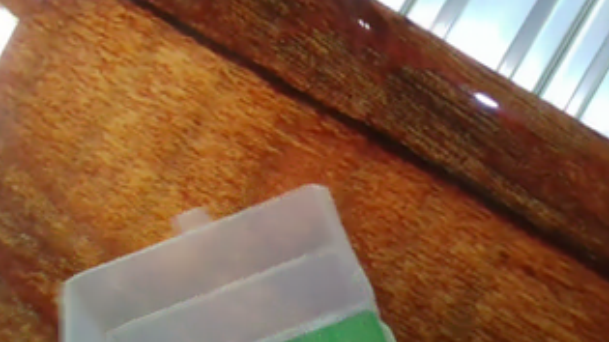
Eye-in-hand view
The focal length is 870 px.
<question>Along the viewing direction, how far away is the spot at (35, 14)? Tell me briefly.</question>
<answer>Around 470 mm.</answer>
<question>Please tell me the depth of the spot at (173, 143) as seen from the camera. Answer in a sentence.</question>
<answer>The depth is 451 mm.</answer>
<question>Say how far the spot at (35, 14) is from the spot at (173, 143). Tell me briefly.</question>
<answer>About 102 mm.</answer>
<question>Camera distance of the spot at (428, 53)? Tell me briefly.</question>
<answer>About 459 mm from the camera.</answer>
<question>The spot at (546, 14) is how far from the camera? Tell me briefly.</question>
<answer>Roughly 464 mm from the viewpoint.</answer>
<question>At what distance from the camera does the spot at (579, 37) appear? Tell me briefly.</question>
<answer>Somewhere near 461 mm.</answer>
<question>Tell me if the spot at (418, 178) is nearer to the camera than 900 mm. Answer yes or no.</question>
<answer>yes</answer>
